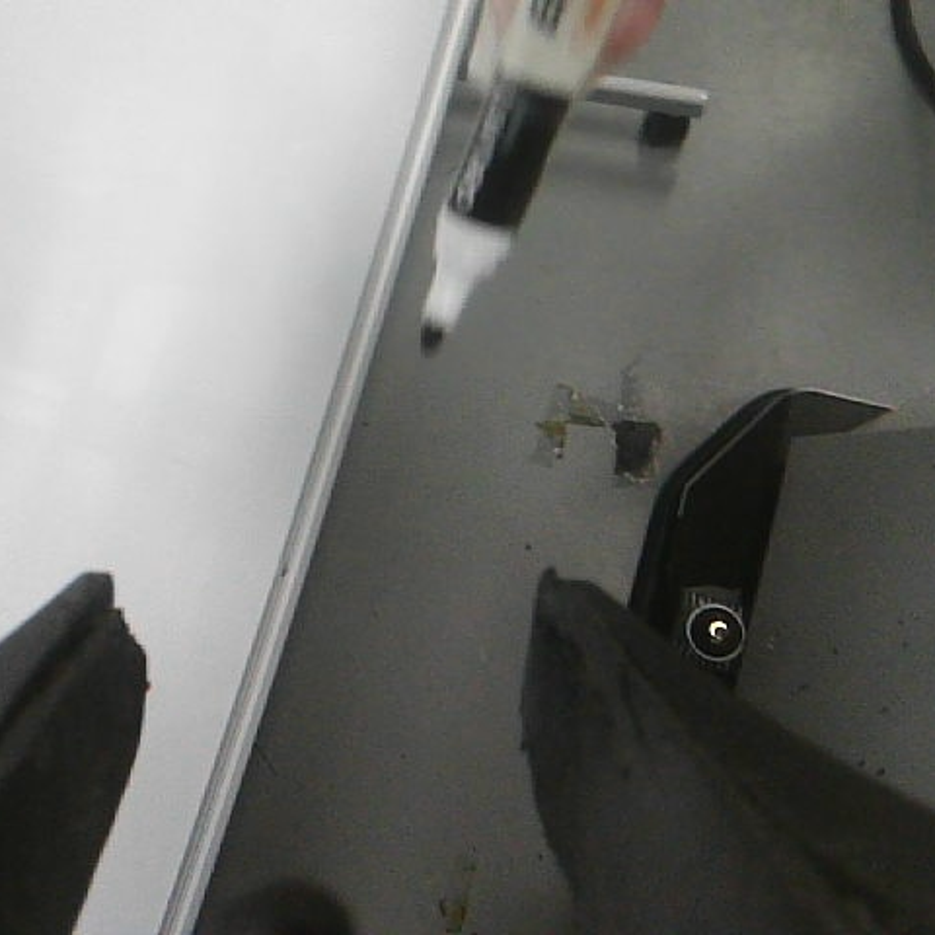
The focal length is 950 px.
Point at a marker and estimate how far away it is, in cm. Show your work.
Location: (556, 37)
Edges: (466, 153), (536, 183)
Apparent size = sqrt((536 - 466)**2 + (183 - 153)**2) = 76 px
Actual size ~ 1.2 cm
Depth = focal length * actual size / apparent size = 950 * 1.2 / 76 = 15.0 cm
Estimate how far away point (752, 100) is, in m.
1.149
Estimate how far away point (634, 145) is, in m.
1.157
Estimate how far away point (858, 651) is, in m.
0.655
